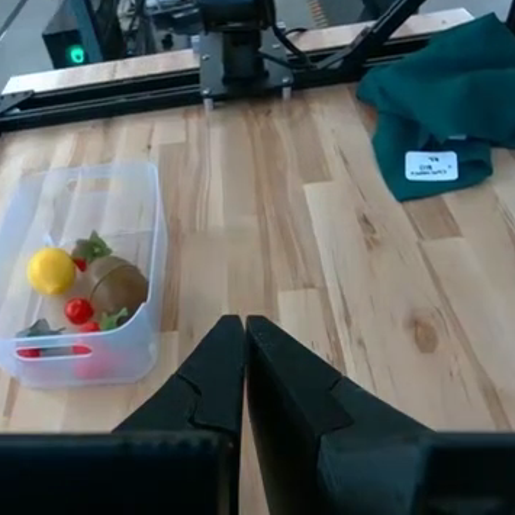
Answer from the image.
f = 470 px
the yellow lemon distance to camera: 0.419 m
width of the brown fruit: 0.049 m
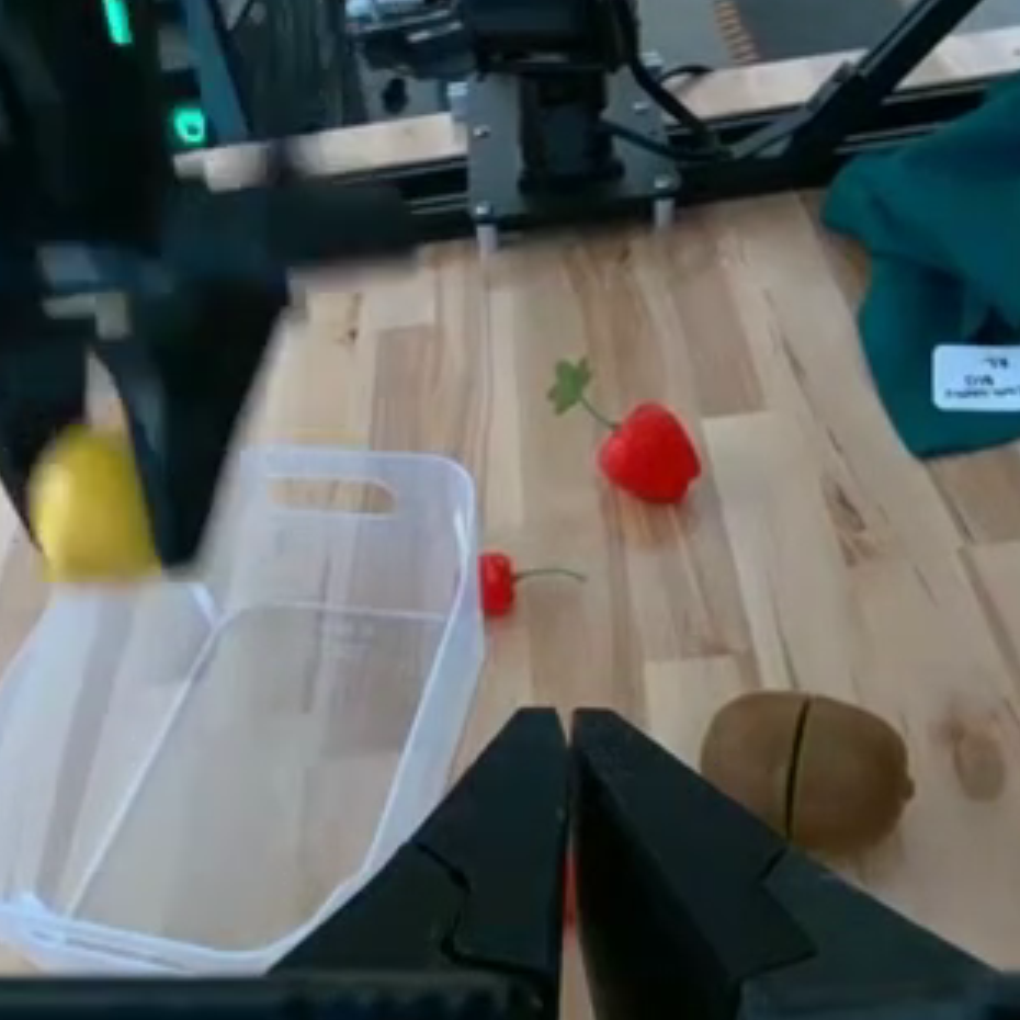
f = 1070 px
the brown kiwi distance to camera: 0.338 m
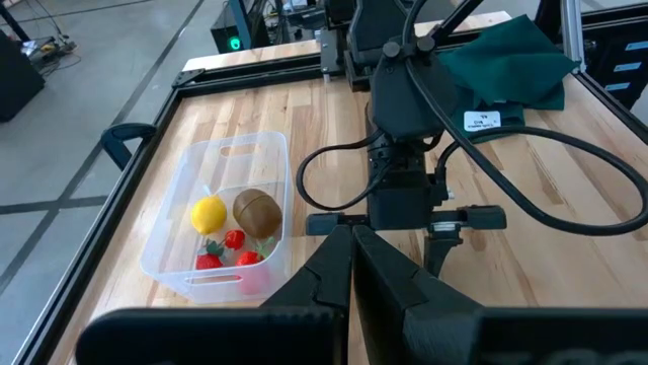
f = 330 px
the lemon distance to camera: 0.427 m
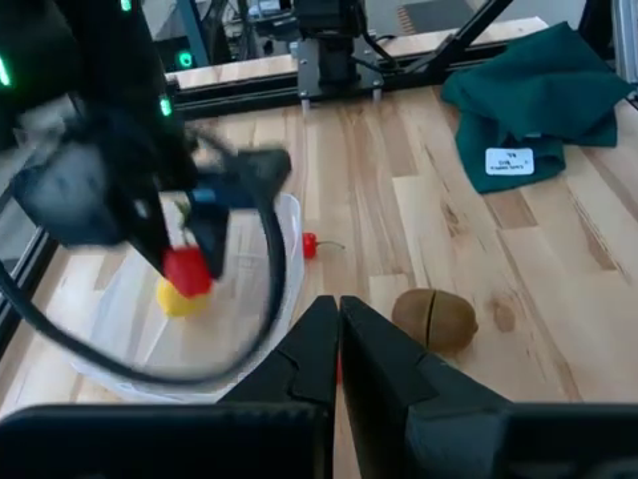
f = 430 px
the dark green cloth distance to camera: 0.499 m
